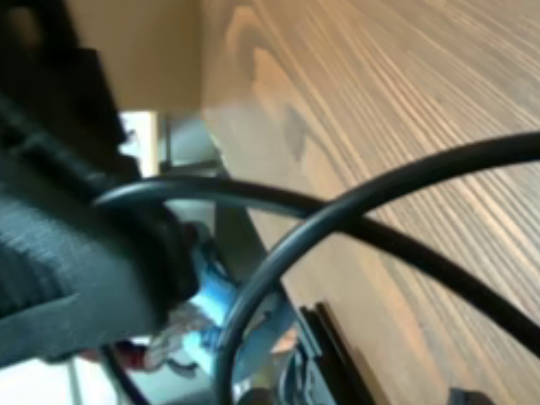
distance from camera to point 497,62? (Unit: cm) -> about 28.5 centimetres
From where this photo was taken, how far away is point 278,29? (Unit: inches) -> about 21.6 inches
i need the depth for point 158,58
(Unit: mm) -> about 830 millimetres
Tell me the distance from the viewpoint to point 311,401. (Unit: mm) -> about 512 millimetres
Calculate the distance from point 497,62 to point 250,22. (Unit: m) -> about 0.365 metres
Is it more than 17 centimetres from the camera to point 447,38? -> yep
